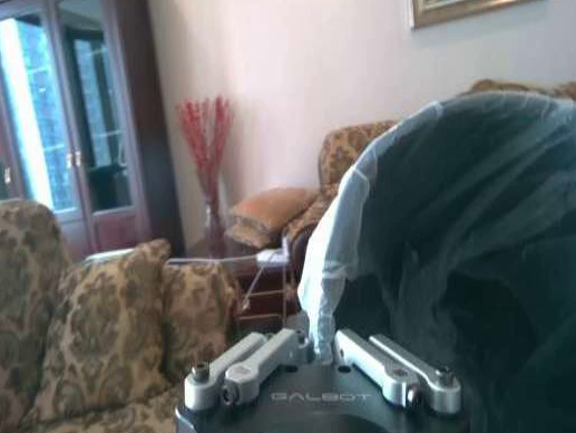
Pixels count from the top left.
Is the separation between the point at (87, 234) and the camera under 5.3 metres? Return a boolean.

true

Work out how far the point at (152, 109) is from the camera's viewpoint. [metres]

2.499

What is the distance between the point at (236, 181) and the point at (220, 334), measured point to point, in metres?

1.531

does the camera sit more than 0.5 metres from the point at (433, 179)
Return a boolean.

false

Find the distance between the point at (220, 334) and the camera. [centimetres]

118.7

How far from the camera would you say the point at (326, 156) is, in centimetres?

219.1

